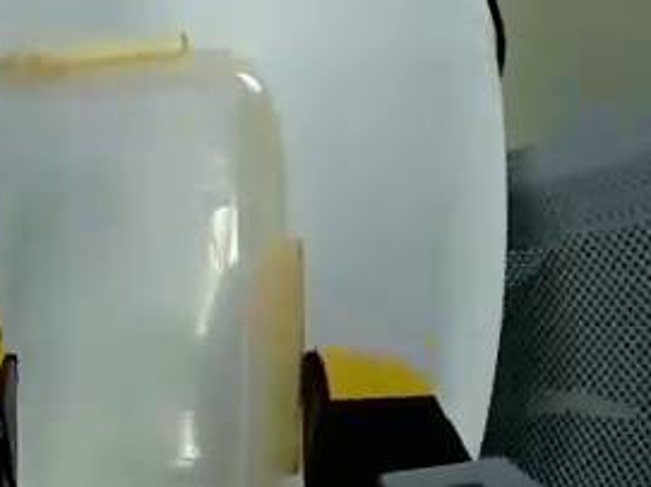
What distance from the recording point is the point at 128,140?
0.197 metres

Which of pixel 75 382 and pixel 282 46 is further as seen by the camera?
pixel 282 46

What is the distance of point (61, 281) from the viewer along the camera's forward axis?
0.180m

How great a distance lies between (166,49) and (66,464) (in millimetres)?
186

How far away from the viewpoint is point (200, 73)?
0.203 meters

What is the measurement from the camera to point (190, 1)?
0.207 metres

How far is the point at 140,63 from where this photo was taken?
20.1 cm

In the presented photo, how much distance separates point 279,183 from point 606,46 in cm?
126.4

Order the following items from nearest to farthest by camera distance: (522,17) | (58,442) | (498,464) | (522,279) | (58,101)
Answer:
(498,464) → (58,442) → (58,101) → (522,279) → (522,17)

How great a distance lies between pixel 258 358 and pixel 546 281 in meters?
0.129

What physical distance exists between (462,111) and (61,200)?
0.573ft

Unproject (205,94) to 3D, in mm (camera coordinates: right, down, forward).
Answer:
(-50, -62, 202)

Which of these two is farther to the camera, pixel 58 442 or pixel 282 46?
pixel 282 46

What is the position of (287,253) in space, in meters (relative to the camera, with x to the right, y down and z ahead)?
(-0.015, 0.004, 0.199)

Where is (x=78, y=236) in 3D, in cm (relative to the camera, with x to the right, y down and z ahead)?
(-9.6, 0.0, 18.3)

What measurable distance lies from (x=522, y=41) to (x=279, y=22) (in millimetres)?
1052

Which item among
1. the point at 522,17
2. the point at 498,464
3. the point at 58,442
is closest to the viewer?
the point at 498,464

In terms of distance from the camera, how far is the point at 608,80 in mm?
1098

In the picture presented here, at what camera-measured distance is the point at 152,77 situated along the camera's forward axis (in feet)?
0.659

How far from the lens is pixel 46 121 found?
0.194 meters

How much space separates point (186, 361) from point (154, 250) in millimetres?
44

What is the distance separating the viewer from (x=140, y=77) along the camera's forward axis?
200 millimetres

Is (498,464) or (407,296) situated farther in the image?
(407,296)
